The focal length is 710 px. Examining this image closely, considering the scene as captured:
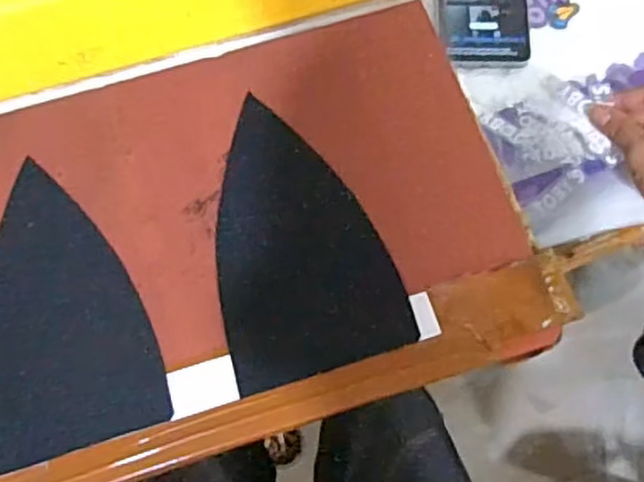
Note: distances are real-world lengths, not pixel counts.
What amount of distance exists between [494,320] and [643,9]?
1.261ft

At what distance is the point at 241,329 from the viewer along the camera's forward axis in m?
0.39

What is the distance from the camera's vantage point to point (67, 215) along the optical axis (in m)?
0.41

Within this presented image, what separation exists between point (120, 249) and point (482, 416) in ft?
3.27

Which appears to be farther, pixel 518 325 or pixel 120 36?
pixel 518 325

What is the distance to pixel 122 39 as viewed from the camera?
0.16 meters

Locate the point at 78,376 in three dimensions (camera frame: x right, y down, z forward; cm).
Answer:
(-13.7, 7.6, 39.4)

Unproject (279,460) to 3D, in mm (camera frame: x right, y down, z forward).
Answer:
(-43, 211, 680)

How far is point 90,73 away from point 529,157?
0.47 meters

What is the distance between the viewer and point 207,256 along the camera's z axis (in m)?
0.41

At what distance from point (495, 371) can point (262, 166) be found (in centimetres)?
97.0

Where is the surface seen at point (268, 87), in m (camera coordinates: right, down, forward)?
(-0.033, -0.093, 0.434)

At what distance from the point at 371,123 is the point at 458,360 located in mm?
149

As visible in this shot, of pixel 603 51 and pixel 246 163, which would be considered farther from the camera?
pixel 603 51

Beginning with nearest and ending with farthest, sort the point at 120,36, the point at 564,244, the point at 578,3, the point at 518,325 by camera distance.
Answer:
1. the point at 120,36
2. the point at 518,325
3. the point at 564,244
4. the point at 578,3

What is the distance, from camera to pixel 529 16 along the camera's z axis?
623mm

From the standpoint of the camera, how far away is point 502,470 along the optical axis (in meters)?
1.24

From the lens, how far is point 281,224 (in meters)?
0.41

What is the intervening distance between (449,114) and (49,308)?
26.1 centimetres

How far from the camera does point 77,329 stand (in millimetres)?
400

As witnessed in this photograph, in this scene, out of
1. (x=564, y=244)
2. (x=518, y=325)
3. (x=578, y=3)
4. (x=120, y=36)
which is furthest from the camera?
(x=578, y=3)

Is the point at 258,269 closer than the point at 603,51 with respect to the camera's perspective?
Yes

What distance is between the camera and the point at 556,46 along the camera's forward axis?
612mm
